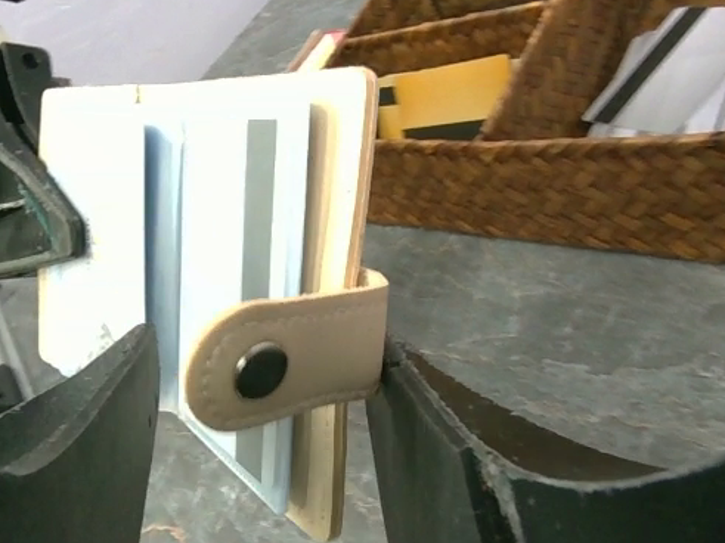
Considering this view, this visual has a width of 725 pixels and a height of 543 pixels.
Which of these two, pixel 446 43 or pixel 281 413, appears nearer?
pixel 281 413

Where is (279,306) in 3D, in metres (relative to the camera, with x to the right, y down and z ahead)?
(-0.015, 0.006, 0.110)

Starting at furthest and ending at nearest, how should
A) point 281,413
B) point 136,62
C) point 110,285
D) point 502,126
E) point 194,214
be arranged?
point 136,62
point 502,126
point 110,285
point 194,214
point 281,413

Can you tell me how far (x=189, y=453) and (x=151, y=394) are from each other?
28.7 centimetres

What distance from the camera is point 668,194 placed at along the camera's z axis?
0.276 meters

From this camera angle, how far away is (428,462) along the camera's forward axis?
94 mm

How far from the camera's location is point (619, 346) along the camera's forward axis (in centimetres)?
30.1

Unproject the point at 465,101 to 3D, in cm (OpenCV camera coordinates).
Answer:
(6.2, -10.5, 40.3)

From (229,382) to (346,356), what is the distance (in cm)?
2.4

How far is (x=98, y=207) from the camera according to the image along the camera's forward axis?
0.633 ft

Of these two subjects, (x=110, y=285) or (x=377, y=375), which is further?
(x=110, y=285)

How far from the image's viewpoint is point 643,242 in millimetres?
310

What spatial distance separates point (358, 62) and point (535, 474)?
0.411 meters

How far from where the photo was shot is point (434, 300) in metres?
0.369

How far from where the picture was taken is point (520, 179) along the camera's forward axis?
1.013 ft

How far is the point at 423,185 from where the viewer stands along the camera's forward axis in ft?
1.180

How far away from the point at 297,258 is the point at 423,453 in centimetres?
5.1

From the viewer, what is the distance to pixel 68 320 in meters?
0.210

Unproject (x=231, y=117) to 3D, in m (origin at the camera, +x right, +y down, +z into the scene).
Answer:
(-0.032, -0.037, 0.151)

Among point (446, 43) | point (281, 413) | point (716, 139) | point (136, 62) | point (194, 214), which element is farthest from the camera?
point (136, 62)

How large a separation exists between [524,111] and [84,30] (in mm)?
601

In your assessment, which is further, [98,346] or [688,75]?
[688,75]

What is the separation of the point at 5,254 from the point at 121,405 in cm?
15.9
